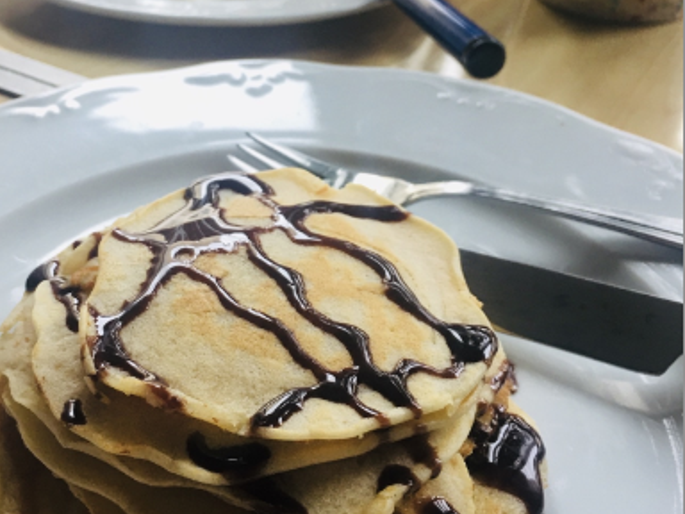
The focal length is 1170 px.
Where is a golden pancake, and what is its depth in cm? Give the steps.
Pixel: (284, 309)
Opposite edges: (95, 291), (491, 334)
Size in the image = sqrt((491 - 95)**2 + (334 - 291)**2) = 398 px
True size ~ 11.7 cm
Distance from the camera = focal length * true size / size in the image = 1170 * 11.7 / 398 = 34.4 cm
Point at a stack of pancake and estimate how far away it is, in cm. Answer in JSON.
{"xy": [255, 427], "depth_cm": 31.4}
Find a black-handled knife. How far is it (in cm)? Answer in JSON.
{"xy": [414, 0], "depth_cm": 53.0}
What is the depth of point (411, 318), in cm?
34.7
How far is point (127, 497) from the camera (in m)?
0.327
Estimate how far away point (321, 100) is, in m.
0.484
